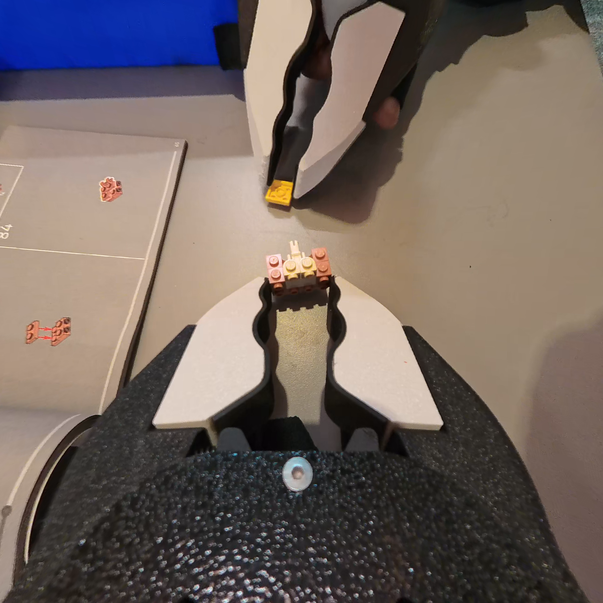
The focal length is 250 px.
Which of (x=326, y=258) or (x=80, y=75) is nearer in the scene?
(x=326, y=258)

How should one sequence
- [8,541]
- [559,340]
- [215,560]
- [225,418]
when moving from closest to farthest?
[215,560] < [225,418] < [8,541] < [559,340]

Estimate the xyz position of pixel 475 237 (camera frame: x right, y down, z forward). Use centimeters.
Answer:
(11.5, -4.3, 16.8)

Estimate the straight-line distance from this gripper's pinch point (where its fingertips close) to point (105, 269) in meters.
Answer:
0.12

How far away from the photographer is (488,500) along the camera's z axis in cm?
4.9

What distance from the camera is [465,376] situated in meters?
0.14

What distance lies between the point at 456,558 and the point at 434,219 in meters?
0.17

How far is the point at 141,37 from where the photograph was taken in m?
0.18

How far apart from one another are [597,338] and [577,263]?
0.158 ft

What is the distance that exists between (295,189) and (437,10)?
9.6cm

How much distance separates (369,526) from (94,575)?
0.140 feet

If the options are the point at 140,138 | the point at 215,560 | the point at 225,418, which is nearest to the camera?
the point at 215,560

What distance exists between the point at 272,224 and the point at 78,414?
5.57 inches

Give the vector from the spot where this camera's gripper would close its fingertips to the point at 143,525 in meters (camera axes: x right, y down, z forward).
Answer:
(-0.026, 0.048, -0.100)

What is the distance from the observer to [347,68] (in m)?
0.12

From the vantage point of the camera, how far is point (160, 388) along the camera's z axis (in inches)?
2.73

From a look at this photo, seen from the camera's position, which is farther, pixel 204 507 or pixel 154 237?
pixel 154 237

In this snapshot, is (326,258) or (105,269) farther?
(105,269)

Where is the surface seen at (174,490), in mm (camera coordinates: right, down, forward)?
(-23, 35, 47)

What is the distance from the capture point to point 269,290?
12.5 cm

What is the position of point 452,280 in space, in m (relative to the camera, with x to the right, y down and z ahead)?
(0.095, -0.013, 0.159)

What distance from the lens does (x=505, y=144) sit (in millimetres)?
189

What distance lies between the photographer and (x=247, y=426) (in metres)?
0.07

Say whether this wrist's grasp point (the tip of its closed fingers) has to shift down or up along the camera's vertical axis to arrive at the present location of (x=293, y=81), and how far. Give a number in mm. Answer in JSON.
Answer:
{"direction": "up", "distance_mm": 111}

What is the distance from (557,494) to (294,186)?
0.716 ft

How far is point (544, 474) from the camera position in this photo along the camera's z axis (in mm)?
130

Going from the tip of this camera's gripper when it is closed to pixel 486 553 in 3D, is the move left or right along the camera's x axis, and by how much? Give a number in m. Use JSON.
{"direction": "right", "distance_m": 0.030}
